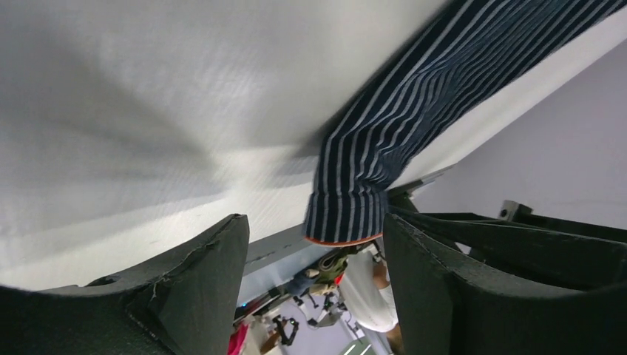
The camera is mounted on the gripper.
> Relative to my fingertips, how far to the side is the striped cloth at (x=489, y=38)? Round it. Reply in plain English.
It's 8 centimeters right.
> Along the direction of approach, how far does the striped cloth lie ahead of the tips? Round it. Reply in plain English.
6 centimeters in the pointing direction.
